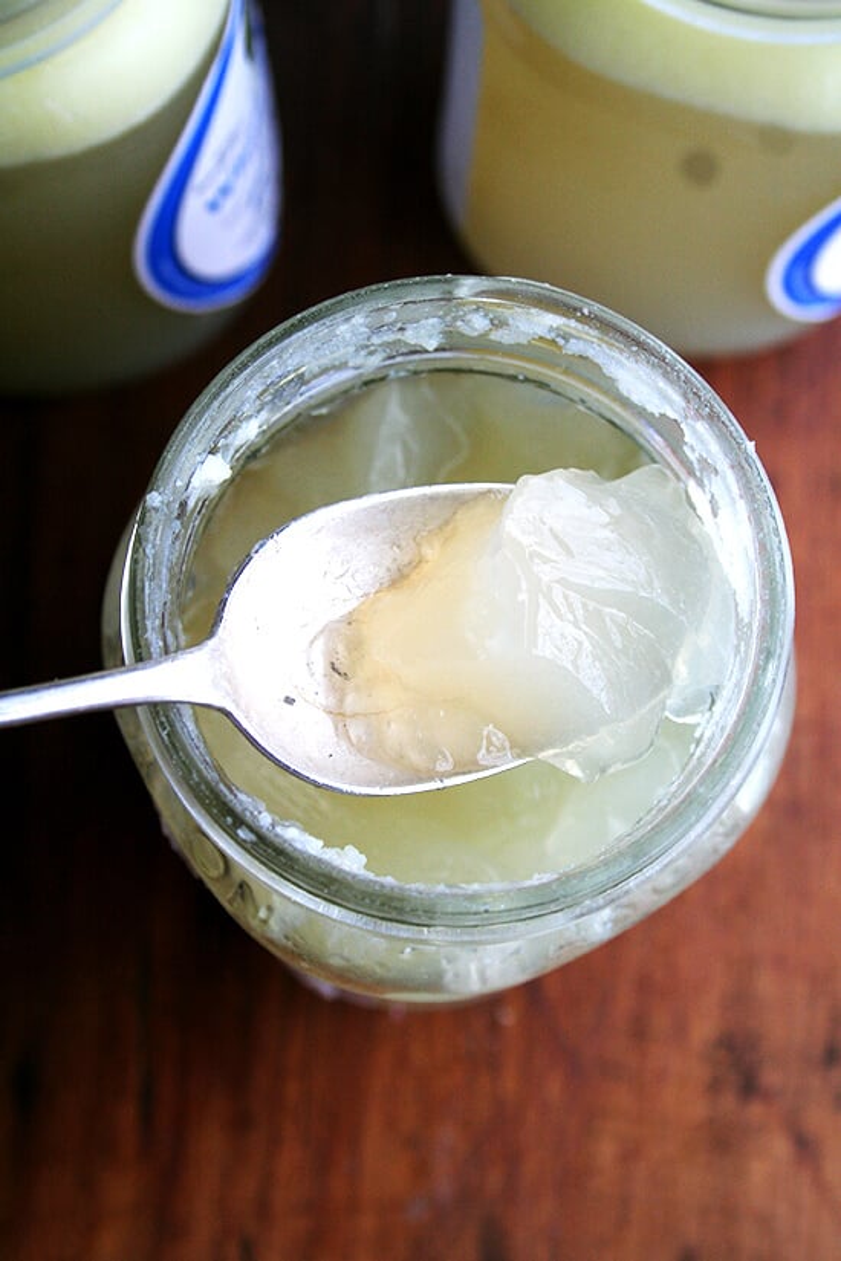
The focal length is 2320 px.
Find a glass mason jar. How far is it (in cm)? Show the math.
Location: (520, 821)
Edge pixels: (441, 998), (453, 283)
Span in pixels = √((453 - 441)² + (998 - 283)²) = 715 px
True span ≈ 8.4 cm
Distance from the camera = focal length · true span / span in pixels = 2320 · 8.4 / 715 = 27.3 cm
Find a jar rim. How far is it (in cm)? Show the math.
Location: (222, 437)
Edge pixels: (213, 382), (713, 823)
Span in pixels = √((713 - 213)² + (823 - 382)²) = 667 px
True span ≈ 7.5 cm
Distance from the camera = focal length · true span / span in pixels = 2320 · 7.5 / 667 = 26.1 cm
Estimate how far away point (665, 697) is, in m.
0.27
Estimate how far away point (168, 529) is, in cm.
26.5
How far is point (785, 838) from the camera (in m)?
0.33
